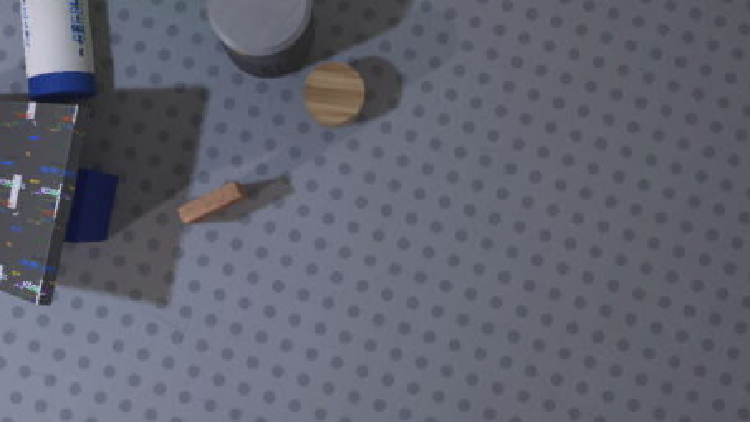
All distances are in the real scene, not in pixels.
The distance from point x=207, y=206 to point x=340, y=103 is 5.0 inches.
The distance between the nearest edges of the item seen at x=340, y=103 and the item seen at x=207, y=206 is 3.0 inches.
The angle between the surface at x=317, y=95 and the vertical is 90 degrees.
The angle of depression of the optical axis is 87 degrees.
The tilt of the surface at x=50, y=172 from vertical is 47 degrees.
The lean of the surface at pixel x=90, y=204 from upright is 1 degree.
